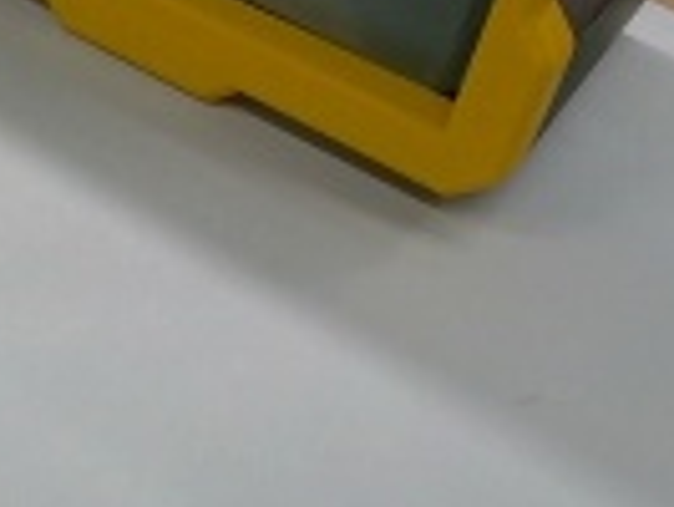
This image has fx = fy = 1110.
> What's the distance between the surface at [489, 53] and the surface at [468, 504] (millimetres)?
I get 97 millimetres.
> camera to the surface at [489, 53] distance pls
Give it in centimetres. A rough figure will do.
That's 24 centimetres.
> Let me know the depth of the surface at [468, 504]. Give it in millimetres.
205 millimetres or so.
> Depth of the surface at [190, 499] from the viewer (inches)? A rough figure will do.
Roughly 7 inches from the viewpoint.
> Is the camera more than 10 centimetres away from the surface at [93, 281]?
Yes.
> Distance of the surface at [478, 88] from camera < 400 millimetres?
Yes.
